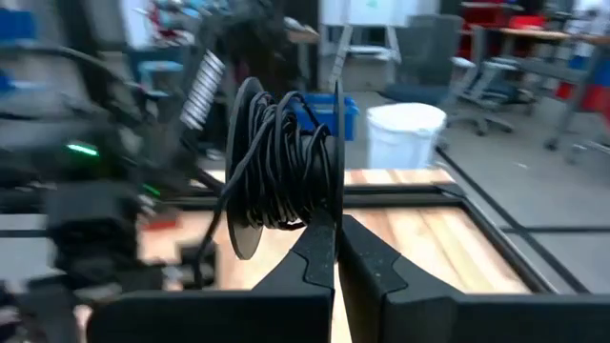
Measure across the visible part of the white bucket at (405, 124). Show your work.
Real span ≈ 39.2 cm
Edges: (369, 136), (437, 136)
Apparent span = 437 - 369 = 68 px
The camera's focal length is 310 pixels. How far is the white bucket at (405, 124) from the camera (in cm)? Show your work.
Depth = focal length × real span / apparent span = 310 × 39.2 / 68 = 178.7 cm
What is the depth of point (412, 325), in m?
0.05
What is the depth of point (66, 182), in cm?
25.3
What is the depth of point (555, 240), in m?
1.73
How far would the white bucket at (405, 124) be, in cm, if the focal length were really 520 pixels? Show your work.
Depth = focal length × real span / apparent span = 520 × 39.2 / 68 = 299.8 cm
